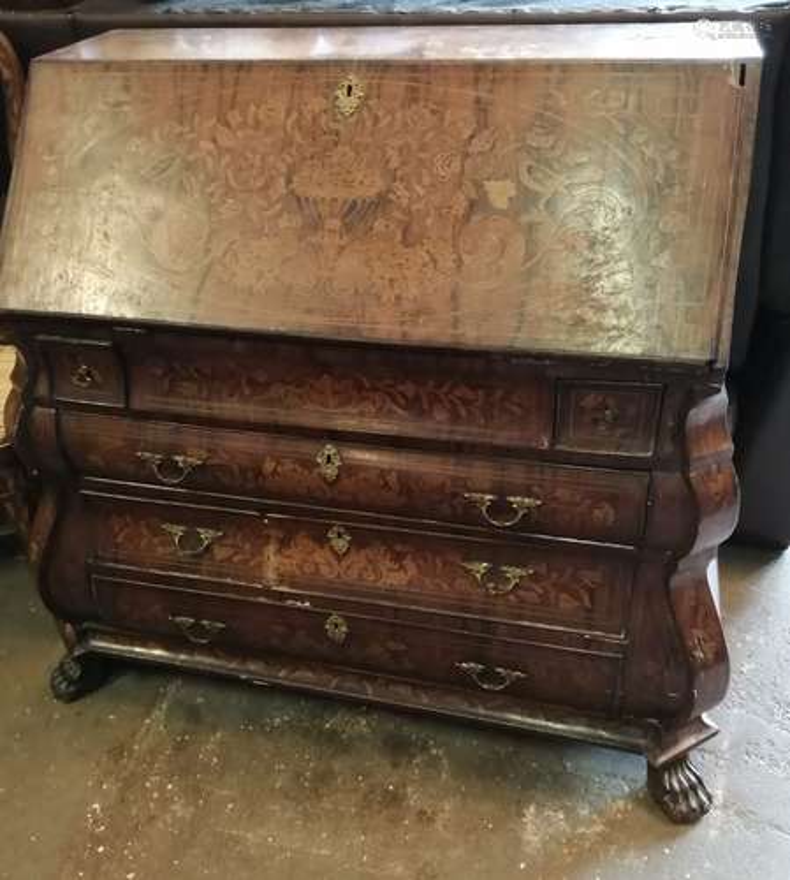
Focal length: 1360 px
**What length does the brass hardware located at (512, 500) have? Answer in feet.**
It comes to about 0.3 ft.

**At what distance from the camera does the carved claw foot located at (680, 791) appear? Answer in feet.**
Estimated at 7.0 ft.

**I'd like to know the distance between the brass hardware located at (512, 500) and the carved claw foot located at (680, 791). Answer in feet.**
~1.9 ft

